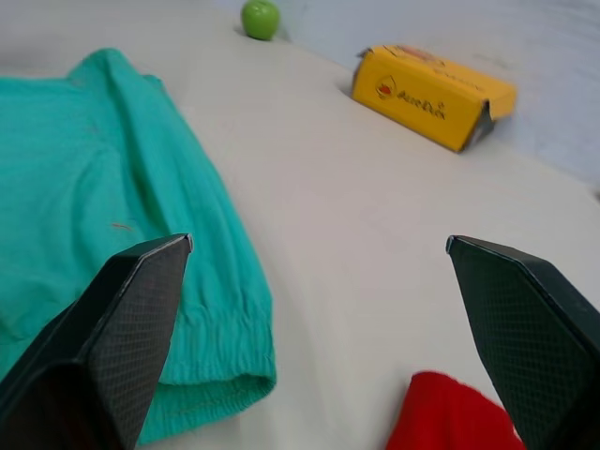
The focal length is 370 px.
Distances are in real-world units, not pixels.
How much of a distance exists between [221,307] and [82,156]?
163 mm

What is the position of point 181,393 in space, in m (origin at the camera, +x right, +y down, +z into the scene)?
(-0.051, 0.073, 0.155)

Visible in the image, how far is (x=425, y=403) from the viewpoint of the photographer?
0.575 ft

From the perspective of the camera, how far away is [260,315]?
18.4 centimetres

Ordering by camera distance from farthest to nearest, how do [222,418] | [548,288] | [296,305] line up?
[296,305], [222,418], [548,288]

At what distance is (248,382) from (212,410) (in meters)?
0.019

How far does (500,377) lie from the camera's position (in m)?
0.076

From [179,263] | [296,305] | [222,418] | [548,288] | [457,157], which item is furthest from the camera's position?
[457,157]

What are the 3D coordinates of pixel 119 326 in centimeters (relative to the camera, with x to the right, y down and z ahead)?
(-3.1, 1.8, 6.3)

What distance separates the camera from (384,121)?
548 mm

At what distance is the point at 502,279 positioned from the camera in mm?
77

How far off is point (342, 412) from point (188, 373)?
75 millimetres

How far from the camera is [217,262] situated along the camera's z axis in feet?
0.661

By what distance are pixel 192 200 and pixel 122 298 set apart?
6.83 inches

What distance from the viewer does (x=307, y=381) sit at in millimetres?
182

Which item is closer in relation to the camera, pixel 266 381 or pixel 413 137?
pixel 266 381

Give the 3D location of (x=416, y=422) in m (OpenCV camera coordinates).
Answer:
(0.054, 0.093, 0.168)

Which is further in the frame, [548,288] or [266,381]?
[266,381]

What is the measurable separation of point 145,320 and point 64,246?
0.489 feet

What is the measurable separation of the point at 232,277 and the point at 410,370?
0.110m

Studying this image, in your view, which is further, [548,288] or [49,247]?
[49,247]

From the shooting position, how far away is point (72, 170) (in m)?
0.239

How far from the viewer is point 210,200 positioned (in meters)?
0.231
